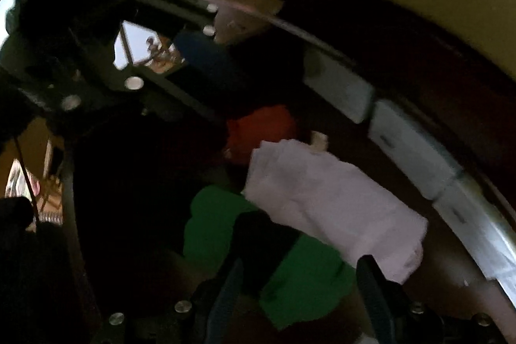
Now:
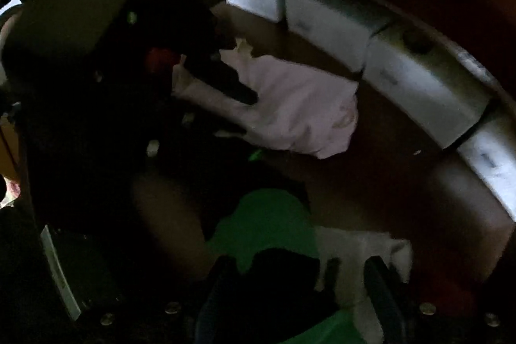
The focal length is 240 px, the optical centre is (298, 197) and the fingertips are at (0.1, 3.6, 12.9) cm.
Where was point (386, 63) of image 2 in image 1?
[460, 204]
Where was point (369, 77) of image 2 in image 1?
[440, 208]
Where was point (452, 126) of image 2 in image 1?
[500, 266]
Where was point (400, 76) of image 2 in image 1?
[469, 218]
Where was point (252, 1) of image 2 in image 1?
[334, 92]
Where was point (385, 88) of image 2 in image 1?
[452, 222]
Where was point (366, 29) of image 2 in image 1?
[450, 169]
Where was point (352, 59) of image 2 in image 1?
[427, 188]
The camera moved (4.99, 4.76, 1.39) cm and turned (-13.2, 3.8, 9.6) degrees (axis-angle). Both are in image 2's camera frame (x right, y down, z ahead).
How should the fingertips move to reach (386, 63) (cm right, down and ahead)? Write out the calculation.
Match in image 1: (460, 204)
Lens distortion: too large to triangulate
Depth ≈ 15.2 cm
Right of the camera ≈ 6.7 cm
Down from the camera ≈ -10.2 cm
Offset = (right, down, depth) − fingertips = (6.7, -10.2, 15.2) − (0.1, 3.6, 12.9) = (6.6, -13.8, 2.3) cm
Would closing now pinch that exact spot? no
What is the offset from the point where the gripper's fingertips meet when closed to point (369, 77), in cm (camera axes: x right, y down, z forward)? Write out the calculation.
Match in image 1: (440, 208)
Lens distortion: too large to triangulate
Depth ≈ 18.1 cm
Right of the camera ≈ 6.1 cm
Down from the camera ≈ -10.3 cm
Offset = (right, down, depth) − fingertips = (6.1, -10.3, 18.1) − (0.1, 3.6, 12.9) = (6.0, -13.9, 5.2) cm
Would closing now pinch that exact spot? no
